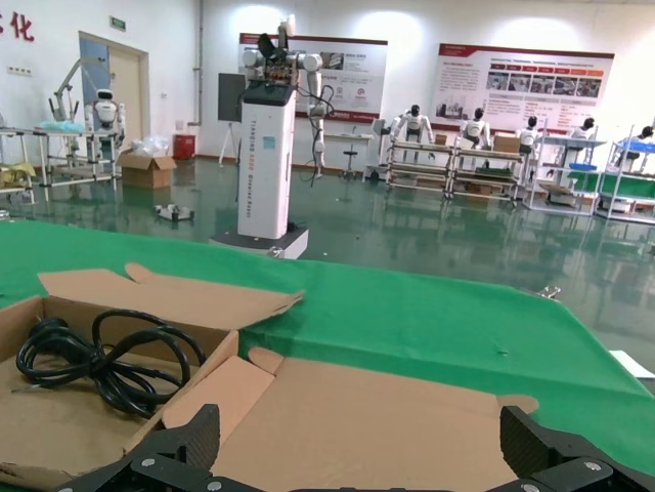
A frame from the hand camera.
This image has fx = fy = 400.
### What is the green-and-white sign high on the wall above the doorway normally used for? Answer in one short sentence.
It is normally used to show people where the exit is.

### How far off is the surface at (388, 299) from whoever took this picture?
~0.67 meters

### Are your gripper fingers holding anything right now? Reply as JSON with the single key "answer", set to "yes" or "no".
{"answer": "no"}

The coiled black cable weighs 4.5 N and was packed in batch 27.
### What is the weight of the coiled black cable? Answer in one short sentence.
The coiled black cable weighs 4.5 N.

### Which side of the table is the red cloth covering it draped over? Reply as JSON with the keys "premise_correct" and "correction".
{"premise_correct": false, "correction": "The cloth covering the table is green, not red."}

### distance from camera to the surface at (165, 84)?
~6.36 meters

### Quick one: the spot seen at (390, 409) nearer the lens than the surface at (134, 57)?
Yes

